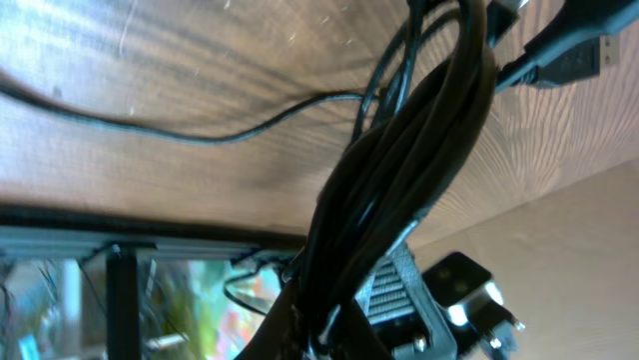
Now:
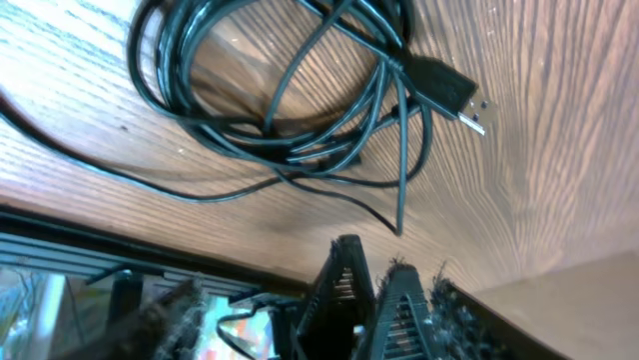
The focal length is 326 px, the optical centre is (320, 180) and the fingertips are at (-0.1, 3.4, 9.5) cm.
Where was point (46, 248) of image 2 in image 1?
[18, 235]
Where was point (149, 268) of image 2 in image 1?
[138, 242]
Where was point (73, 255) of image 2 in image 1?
[52, 239]
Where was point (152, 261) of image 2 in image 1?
[140, 234]
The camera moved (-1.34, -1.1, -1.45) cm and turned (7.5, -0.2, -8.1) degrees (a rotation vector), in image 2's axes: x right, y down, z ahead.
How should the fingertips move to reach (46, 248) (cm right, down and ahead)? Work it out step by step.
Match in image 1: (18, 235)
Lens distortion: small
Corrected for the turn = (18, 235) rotated by (-7.5, 0.2, 8.1) degrees = (6, 235)
Shift in x = 6 - 46 = -40 px
Pixels from centre = 6 - 320 = -314 px
Depth = (focal length * move right - pixels from centre * move ahead) / shift = (326 * (-1.34) - (-314) * (-1.45)) / (-40) = (-436.84 - 455.3) / (-40) = -892.14 / (-40) = 22.3 cm
Right of the camera: about -19.0 cm
Down from the camera: about 4.7 cm
Offset = (right, down, depth) - fingertips = (-19.0, 4.7, 22.3) - (-0.1, 3.4, 9.5) = (-18.9, 1.3, 12.8) cm
Would the fingertips close on that exact spot? no
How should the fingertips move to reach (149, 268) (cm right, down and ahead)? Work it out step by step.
Match in image 1: (138, 242)
Lens distortion: small
Corrected for the turn = (138, 242) rotated by (-7.5, 0.2, 8.1) degrees = (124, 260)
Shift in x = 124 - 149 = -25 px
Pixels from centre = 124 - 320 = -196 px
Depth = (focal length * move right - pixels from centre * move ahead) / shift = (326 * (-1.34) - (-196) * (-1.45)) / (-25) = (-436.84 - 284.2) / (-25) = -721.04 / (-25) = 28.8 cm
Right of the camera: about -15.3 cm
Down from the camera: about 7.8 cm
Offset = (right, down, depth) - fingertips = (-15.3, 7.8, 28.8) - (-0.1, 3.4, 9.5) = (-15.2, 4.4, 19.3) cm
Would the fingertips close on that exact spot? no
